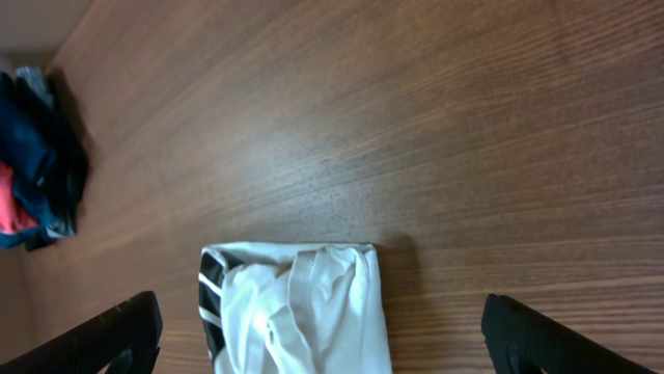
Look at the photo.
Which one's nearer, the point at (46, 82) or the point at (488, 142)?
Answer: The point at (488, 142).
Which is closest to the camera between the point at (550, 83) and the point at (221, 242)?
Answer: The point at (550, 83).
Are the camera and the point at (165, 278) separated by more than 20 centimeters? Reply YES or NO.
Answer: YES.
